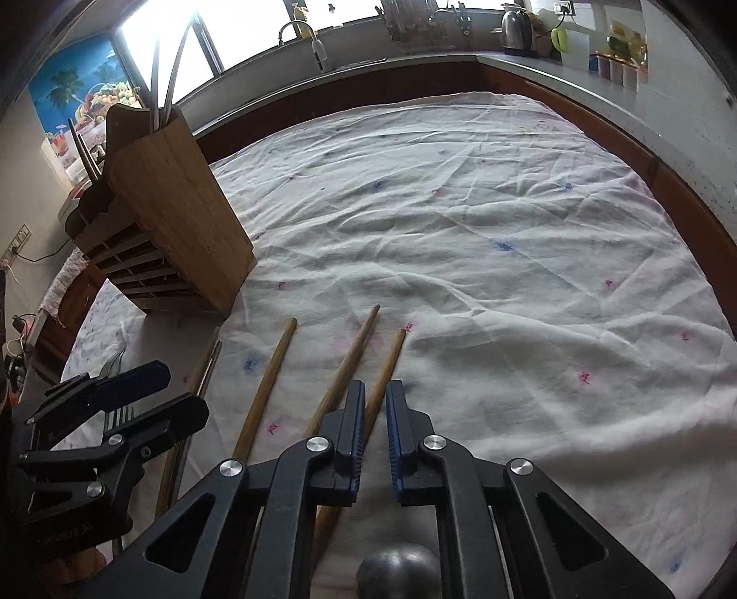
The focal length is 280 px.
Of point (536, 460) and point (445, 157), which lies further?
point (445, 157)

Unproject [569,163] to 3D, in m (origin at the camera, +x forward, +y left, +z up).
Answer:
(0.187, -0.180, 0.140)

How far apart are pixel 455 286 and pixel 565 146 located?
23.4 cm

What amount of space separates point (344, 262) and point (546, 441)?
14.7 cm

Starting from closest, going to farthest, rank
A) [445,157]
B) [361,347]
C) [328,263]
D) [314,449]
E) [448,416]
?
[314,449] < [448,416] < [361,347] < [328,263] < [445,157]

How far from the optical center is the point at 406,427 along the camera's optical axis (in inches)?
3.49

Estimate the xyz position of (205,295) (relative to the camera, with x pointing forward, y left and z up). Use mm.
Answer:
(158, 108, 13)

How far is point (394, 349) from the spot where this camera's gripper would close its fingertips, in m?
0.022

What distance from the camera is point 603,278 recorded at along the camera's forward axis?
0.120 meters

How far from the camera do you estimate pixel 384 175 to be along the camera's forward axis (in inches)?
8.98

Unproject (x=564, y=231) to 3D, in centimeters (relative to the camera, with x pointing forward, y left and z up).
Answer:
(14.5, -12.2, 5.4)

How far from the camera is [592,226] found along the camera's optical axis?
0.141 m

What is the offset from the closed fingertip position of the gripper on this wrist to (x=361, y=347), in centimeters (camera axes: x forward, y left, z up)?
(0.7, 0.7, 2.1)

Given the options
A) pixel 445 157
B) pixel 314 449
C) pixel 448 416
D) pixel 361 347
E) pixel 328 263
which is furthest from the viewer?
pixel 445 157

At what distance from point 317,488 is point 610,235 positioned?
0.210 meters

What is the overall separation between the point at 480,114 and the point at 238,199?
322 mm

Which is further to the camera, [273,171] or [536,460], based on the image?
[273,171]

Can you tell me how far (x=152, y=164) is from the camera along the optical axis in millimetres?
102

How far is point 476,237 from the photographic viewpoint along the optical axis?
0.159 metres

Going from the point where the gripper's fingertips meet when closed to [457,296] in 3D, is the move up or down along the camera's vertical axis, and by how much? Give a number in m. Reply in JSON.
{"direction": "up", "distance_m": 0.046}

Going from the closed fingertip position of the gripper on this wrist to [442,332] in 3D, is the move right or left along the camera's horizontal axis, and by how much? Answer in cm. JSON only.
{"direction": "right", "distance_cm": 3.1}

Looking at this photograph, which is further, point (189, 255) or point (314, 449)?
point (189, 255)

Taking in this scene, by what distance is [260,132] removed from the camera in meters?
0.935

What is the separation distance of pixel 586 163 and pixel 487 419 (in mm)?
256

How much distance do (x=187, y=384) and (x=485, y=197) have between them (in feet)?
0.787

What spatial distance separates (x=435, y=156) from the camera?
0.758 ft

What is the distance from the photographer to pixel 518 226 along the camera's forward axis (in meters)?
0.156
